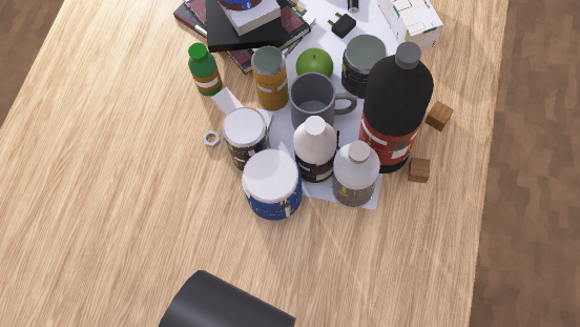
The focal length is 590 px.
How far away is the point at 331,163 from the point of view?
0.90m

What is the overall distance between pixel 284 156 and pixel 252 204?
0.294 ft

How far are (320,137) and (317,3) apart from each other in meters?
0.37

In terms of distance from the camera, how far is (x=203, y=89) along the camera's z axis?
1014 mm

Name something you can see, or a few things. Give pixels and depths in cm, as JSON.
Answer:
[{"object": "jar", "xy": [272, 184], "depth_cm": 86.5}, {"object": "plug", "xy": [343, 25], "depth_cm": 105.2}, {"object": "bottle", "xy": [204, 69], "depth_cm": 95.5}]

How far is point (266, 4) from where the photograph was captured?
0.99 m

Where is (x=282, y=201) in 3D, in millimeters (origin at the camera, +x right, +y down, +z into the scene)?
(-11, 55, 872)

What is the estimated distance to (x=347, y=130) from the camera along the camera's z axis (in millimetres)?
999

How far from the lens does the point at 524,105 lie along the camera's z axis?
6.401 ft

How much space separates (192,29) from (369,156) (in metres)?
0.46

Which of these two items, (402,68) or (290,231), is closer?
(402,68)

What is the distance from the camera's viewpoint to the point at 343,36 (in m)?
1.05

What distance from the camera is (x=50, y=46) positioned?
1085mm

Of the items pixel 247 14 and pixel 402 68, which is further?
pixel 247 14

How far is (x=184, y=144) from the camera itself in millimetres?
1004

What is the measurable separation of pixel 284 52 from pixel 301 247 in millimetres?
348

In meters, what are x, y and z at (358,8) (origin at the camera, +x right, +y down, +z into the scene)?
(0.127, -0.287, 1.070)
